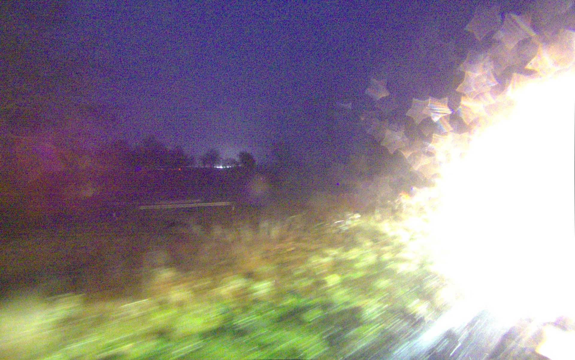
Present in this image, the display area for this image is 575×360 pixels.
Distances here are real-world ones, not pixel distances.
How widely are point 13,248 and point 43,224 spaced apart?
6.97 metres

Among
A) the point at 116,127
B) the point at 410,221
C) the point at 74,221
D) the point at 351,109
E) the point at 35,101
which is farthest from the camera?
the point at 74,221

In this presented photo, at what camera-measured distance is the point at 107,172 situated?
254 feet

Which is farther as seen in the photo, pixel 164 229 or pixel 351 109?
pixel 164 229

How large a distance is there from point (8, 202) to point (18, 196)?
30.9 inches

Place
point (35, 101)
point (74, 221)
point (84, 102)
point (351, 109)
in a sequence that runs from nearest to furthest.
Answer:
point (351, 109) < point (35, 101) < point (84, 102) < point (74, 221)

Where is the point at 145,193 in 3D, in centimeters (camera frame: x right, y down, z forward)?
(-2871, 349, 6194)

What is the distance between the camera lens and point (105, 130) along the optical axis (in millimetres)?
19577

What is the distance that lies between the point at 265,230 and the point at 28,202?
18.5 m

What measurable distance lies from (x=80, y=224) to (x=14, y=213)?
5.13 meters

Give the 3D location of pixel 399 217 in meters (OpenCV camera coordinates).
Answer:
(3.47, 1.17, 8.88)

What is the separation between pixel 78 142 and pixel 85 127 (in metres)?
9.81

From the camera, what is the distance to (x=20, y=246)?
16.6 m

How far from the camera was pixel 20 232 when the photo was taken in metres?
19.5

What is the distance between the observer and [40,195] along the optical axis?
2334 centimetres

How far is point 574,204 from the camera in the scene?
746 centimetres

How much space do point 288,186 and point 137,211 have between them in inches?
1879

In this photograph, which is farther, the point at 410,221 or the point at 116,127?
the point at 116,127

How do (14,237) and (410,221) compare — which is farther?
(14,237)

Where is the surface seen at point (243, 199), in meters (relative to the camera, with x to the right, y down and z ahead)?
(-5.93, 3.25, 44.09)

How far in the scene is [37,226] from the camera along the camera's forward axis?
22.3 metres

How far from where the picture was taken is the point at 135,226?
25.0m

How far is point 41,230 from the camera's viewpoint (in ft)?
69.8
